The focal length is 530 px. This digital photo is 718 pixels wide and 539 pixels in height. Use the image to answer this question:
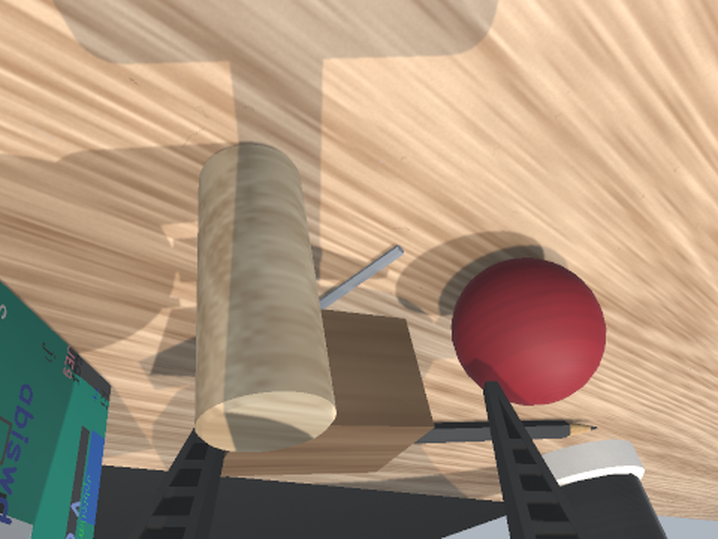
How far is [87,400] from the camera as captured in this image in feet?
0.54

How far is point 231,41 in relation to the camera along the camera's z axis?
0.09 m

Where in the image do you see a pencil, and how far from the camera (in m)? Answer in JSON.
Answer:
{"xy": [482, 431], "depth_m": 0.270}

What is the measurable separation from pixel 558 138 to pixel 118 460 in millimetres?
225

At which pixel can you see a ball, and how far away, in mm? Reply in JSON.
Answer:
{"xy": [528, 330], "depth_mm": 136}

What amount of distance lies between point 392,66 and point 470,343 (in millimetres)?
77

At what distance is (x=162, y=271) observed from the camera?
5.53 inches

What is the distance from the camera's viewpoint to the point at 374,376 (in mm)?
160

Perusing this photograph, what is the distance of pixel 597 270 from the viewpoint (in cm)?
17.8

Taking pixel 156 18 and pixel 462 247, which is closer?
pixel 156 18

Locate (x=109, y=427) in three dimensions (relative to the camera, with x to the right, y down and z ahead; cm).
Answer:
(-10.0, 6.3, 20.9)

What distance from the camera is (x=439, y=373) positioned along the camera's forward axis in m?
0.22

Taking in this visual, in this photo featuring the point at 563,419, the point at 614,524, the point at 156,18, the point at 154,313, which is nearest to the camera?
the point at 156,18

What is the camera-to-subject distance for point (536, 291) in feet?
0.46

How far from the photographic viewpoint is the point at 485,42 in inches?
4.08

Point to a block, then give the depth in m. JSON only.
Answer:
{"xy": [364, 403], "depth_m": 0.153}

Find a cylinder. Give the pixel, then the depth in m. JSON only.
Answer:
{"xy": [258, 307], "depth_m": 0.086}

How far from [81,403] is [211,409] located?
0.10 metres

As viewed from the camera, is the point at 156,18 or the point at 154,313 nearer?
the point at 156,18

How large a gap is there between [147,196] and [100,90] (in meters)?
0.03

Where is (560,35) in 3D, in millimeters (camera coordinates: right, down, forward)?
(40, -46, 105)
